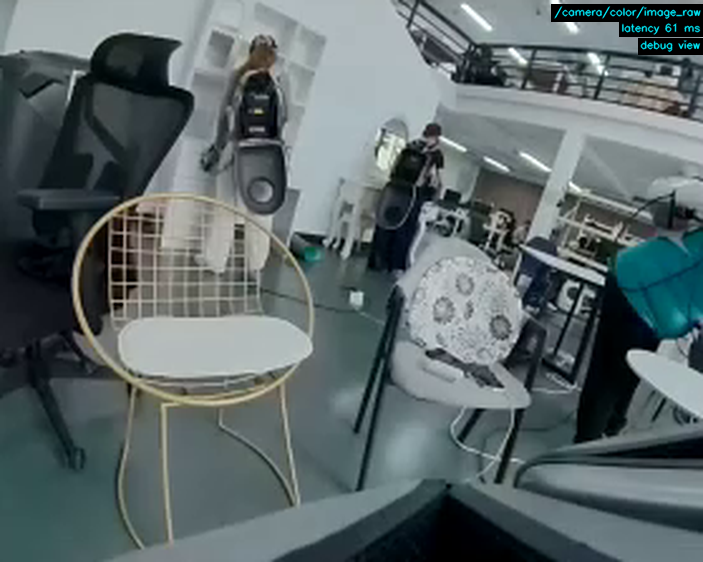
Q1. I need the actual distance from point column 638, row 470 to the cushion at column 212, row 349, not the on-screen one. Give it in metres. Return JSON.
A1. {"value_m": 0.83}

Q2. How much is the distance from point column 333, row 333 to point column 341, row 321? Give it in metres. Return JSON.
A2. {"value_m": 0.20}

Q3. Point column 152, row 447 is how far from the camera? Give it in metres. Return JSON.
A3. {"value_m": 1.06}

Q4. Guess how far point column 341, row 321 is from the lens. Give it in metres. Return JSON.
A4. {"value_m": 2.29}

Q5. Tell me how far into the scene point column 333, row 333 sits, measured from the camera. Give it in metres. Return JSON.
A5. {"value_m": 2.10}

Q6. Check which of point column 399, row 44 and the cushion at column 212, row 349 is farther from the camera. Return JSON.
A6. {"value": "point column 399, row 44"}

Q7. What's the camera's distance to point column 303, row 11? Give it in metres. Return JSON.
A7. {"value_m": 2.89}

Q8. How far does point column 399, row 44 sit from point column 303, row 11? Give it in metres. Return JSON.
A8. {"value_m": 1.11}

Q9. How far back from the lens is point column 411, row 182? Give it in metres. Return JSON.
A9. {"value_m": 3.24}

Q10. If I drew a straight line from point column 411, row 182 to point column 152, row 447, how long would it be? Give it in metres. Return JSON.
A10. {"value_m": 2.79}

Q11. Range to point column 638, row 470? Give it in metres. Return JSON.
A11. {"value_m": 0.07}

